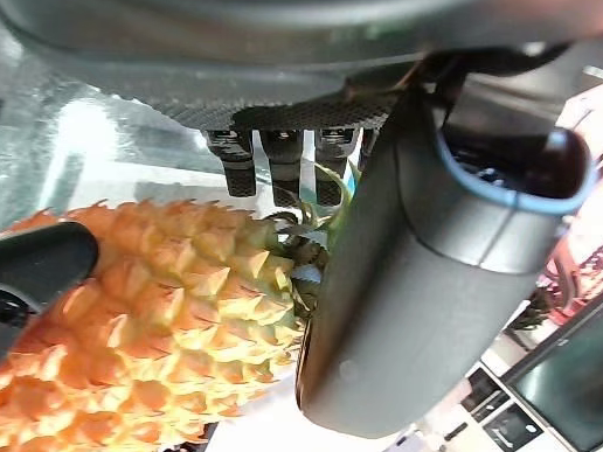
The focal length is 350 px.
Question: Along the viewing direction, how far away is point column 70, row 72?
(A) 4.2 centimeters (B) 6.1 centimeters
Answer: B

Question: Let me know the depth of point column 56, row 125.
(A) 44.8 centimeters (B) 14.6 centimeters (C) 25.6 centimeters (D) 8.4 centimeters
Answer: C

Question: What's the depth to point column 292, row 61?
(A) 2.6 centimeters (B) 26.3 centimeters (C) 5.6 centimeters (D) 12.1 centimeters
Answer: C

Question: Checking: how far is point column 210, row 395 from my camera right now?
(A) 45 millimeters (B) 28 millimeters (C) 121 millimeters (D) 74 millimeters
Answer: C

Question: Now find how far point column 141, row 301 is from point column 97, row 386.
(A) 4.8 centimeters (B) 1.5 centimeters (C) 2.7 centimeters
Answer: C

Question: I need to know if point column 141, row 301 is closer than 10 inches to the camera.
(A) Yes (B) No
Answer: A

